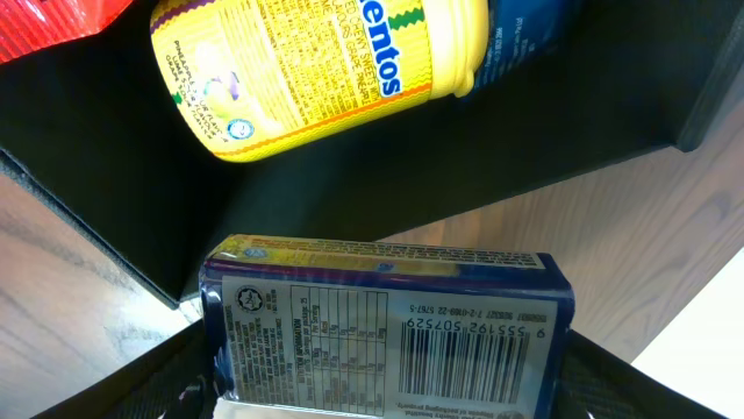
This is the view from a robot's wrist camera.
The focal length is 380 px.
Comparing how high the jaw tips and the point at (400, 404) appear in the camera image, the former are higher.
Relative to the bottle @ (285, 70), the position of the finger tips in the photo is lower.
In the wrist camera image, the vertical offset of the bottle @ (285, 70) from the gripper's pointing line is 63 mm up.
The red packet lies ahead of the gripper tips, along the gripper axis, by 12 mm.
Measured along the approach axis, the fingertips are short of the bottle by 35 mm.
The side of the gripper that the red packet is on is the left.
